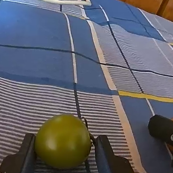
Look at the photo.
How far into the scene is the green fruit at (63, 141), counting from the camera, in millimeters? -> 103mm
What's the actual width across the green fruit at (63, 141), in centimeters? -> 3.2cm
